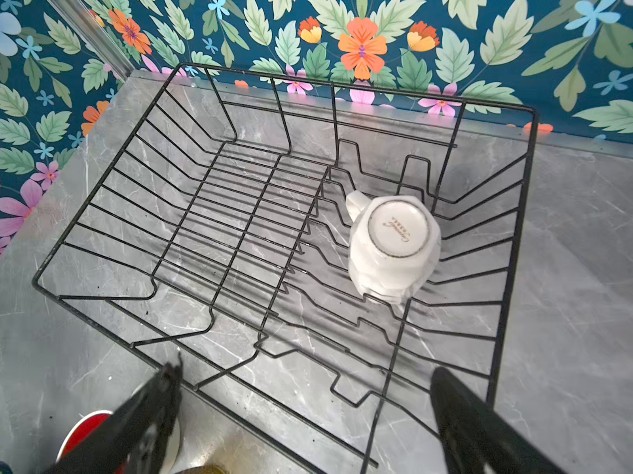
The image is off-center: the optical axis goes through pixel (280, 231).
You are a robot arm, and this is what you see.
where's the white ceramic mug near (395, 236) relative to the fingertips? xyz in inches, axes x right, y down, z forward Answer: [2.9, -1.8, 4.4]
